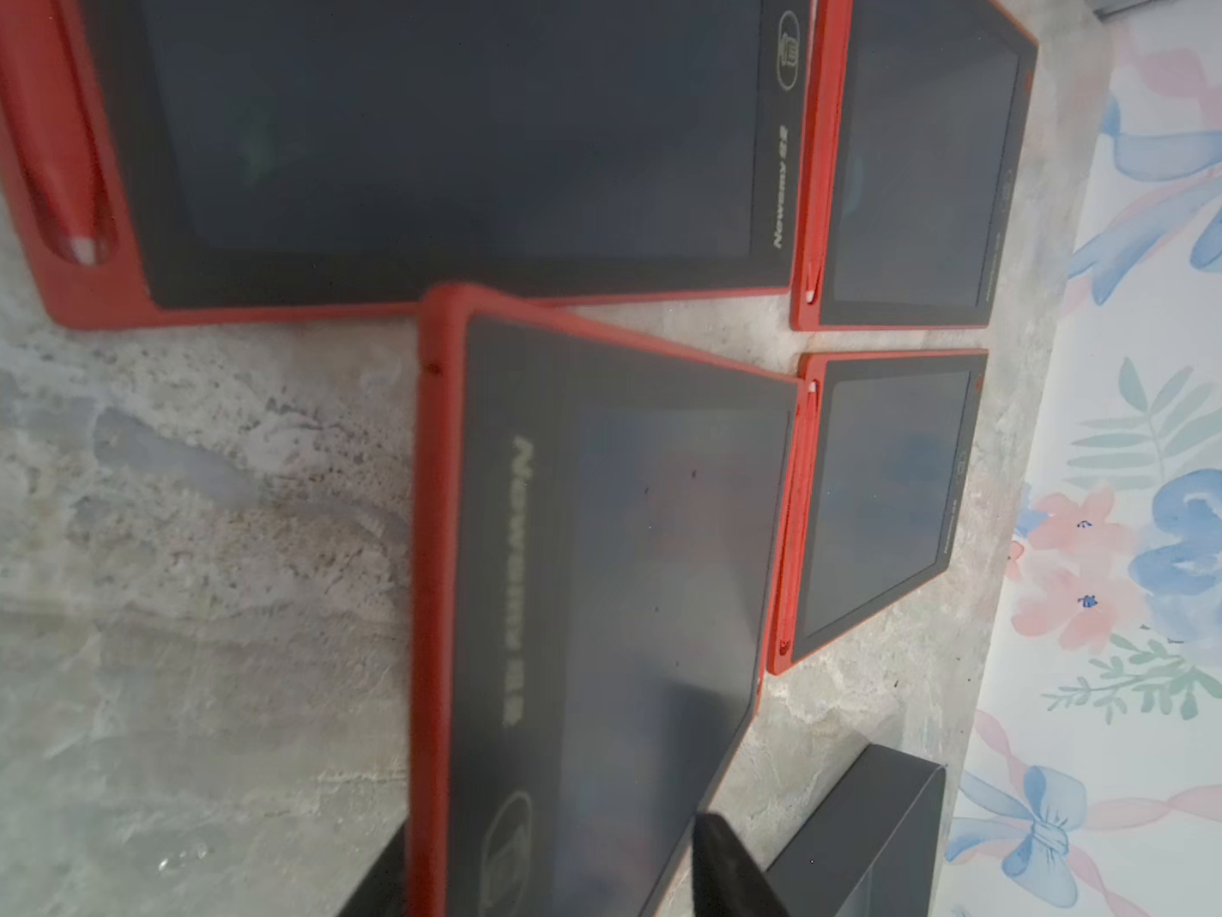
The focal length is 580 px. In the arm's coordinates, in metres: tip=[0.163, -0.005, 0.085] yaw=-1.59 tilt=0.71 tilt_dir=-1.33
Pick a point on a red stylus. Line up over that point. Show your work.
Red stylus: at (22, 27)
Where the gripper would land: (385, 651)
Gap right in the image ≈ -0.045 m
Gap up in the image ≈ 0.117 m
Image right, in the arm's axes = (cos(yaw), sin(yaw)) = (cos(-1.59), sin(-1.59)) = (-0.019, -1.000)
Image up, in the arm's axes = (-sin(yaw), cos(yaw)) = (1.000, -0.019)
Move = gap right × image right + gap up × image up = -0.045 × (-0.019, -1.000) + 0.117 × (1.000, -0.019) = (0.118, 0.043) m
Target = tip + move = (0.163, -0.005) + (0.118, 0.043) = (0.281, 0.038) m
Distance to move = √(0.118² + 0.043²) = 0.126 m
Lined up to begin with (within 0.02 m)? 0.126 ≥ 0.02, so no
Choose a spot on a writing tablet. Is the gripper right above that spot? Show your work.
Writing tablet: at (263, 152)
Where the gripper would land: (385, 651)
Gap right in the image ≈ -0.014 m
Gap up in the image ≈ 0.106 m
Image right, in the arm's axes = (cos(yaw), sin(yaw)) = (cos(-1.59), sin(-1.59)) = (-0.019, -1.000)
Image up, in the arm's axes = (-sin(yaw), cos(yaw)) = (1.000, -0.019)
Move = gap right × image right + gap up × image up = -0.014 × (-0.019, -1.000) + 0.106 × (1.000, -0.019) = (0.106, 0.012) m
Target = tip + move = (0.163, -0.005) + (0.106, 0.012) = (0.269, 0.007) m
Distance to move = √(0.106² + 0.012²) = 0.107 m
Lined up (within 0.02 m)? 0.107 ≥ 0.02, so no
